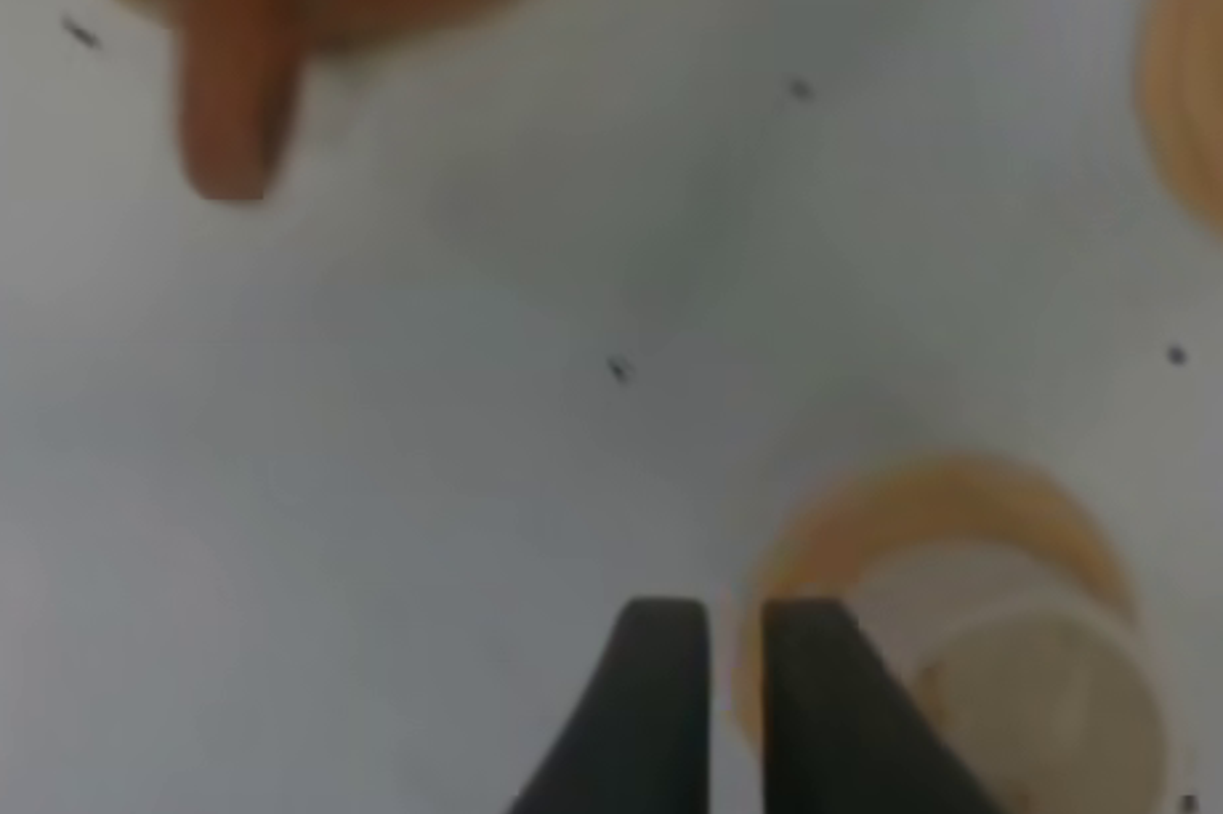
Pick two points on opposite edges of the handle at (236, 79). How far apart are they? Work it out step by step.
Actual size ~ 1.7 cm
Opposite edges: (182, 79), (299, 79)
Apparent size = 299 - 182 = 117 px
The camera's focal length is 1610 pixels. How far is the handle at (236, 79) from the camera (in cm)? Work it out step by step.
Distance from the camera = focal length * actual size / apparent size = 1610 * 1.7 / 117 = 23.4 cm
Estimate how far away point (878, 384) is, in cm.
29.0
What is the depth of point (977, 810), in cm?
9.2
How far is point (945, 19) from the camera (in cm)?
28.7
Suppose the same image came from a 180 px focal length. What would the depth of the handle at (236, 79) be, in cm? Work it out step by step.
Distance from the camera = focal length * actual size / apparent size = 180 * 1.7 / 117 = 2.6 cm
